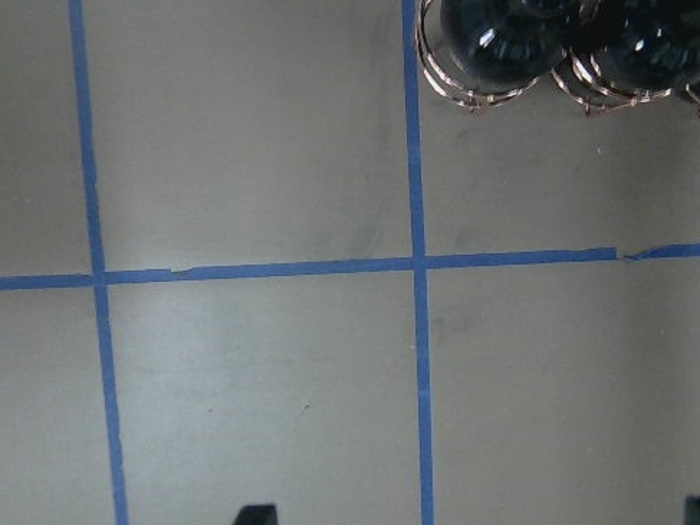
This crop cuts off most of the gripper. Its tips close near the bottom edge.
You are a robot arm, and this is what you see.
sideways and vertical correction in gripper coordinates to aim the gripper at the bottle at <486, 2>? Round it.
right 1 inch and up 7 inches
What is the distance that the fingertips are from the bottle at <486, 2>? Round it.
about 10 inches
